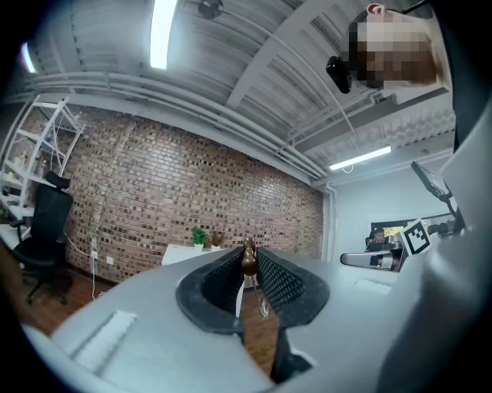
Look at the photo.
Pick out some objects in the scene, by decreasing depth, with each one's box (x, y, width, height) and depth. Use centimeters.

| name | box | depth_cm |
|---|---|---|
| green potted plant | [211, 231, 13, 20] | 134.3 |
| green potted plant | [192, 227, 16, 26] | 125.2 |

